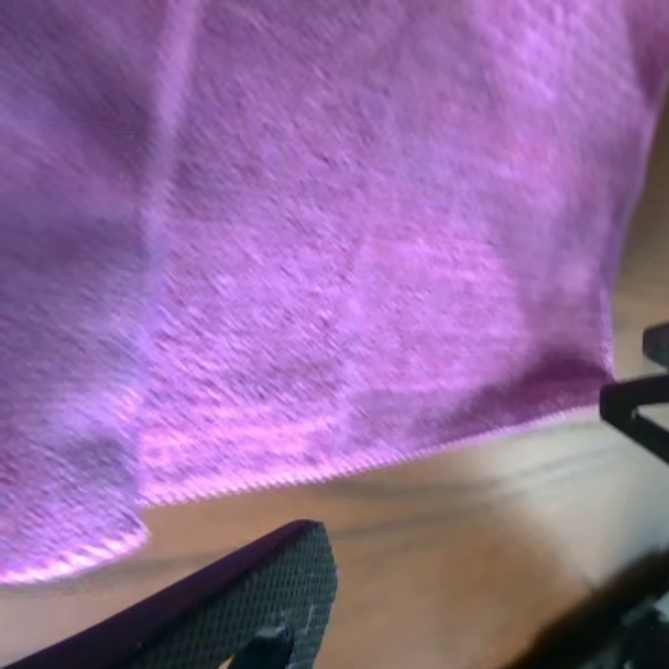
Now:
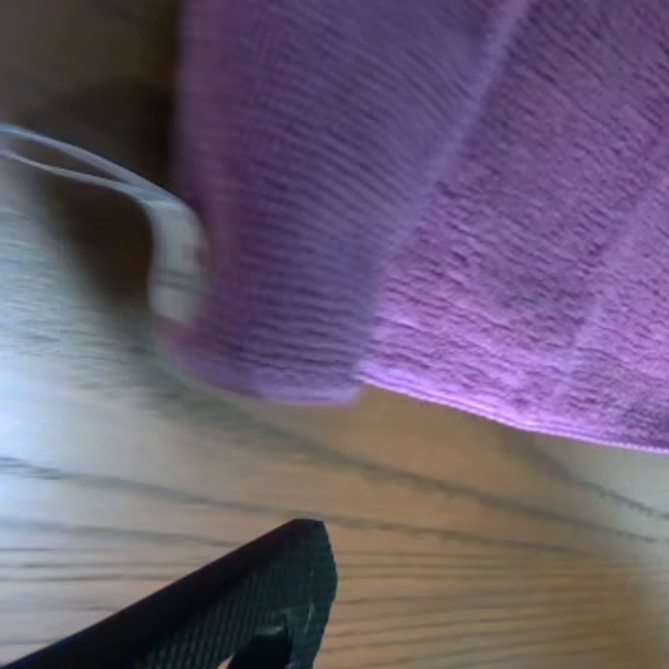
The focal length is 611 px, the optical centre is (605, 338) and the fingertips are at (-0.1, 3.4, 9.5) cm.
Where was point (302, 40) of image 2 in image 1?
out of view
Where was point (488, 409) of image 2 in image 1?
[285, 475]
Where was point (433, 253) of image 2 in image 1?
[178, 386]
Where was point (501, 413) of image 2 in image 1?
[298, 474]
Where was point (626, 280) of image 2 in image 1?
[365, 331]
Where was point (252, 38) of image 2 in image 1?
out of view
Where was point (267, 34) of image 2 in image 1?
out of view
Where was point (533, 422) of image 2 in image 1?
[329, 468]
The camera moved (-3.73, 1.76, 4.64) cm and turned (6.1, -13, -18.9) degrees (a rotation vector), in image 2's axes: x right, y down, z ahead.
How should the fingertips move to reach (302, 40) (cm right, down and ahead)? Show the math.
Same point in image 1: out of view, so can't triangulate
Estimated depth: about 9.3 cm
Right of the camera = (x - centre x) * depth / focal length = (302 - 605) * 9.3 / 611 = -4.6 cm
Down from the camera = (y - centre y) * depth / focal length = (40 - 338) * 9.3 / 611 = -4.5 cm
Offset = (right, down, depth) - fingertips = (-4.6, -4.5, 9.3) - (-0.1, 3.4, 9.5) = (-4.5, -7.9, -0.2) cm
If I closed now, would that point be between the fingertips? no
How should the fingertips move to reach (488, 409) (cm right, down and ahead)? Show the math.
Same point in image 1: (285, 475)
Lens distortion: small
Without the rotation = (285, 475) rotated by (-6.1, 13, 18.9) degrees = (405, 445)
Disparity in x = 405 - 488 = -83 px
Pixels from centre = 405 - 605 = -200 px
Depth = (focal length * move right - pixels from centre * move ahead) / disparity = (611 * (-3.73) - (-200) * 4.64) / (-83) = (-2279.03 - (-928)) / (-83) = -1351.03 / (-83) = 16.3 cm
Right of the camera = (x - centre x) * depth / focal length = (488 - 605) * 16.3 / 611 = -3.1 cm
Down from the camera = (y - centre y) * depth / focal length = (409 - 338) * 16.3 / 611 = 1.9 cm
Offset = (right, down, depth) - fingertips = (-3.1, 1.9, 16.3) - (-0.1, 3.4, 9.5) = (-3.0, -1.5, 6.8) cm
If I closed now, would that point be between the fingertips? no
